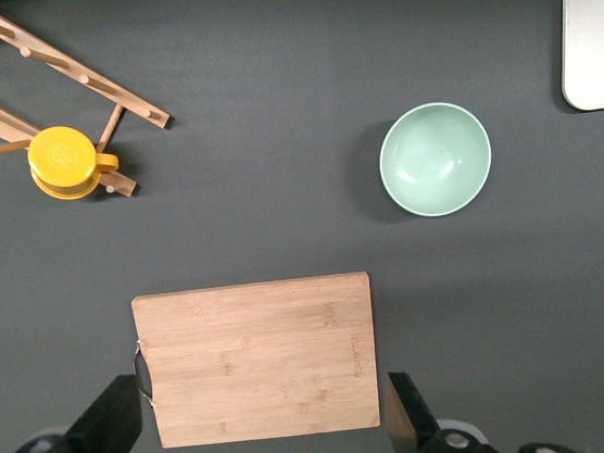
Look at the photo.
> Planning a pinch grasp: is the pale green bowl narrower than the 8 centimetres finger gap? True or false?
false
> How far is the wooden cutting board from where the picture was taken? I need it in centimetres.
59.9
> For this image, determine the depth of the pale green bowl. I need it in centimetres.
54.6
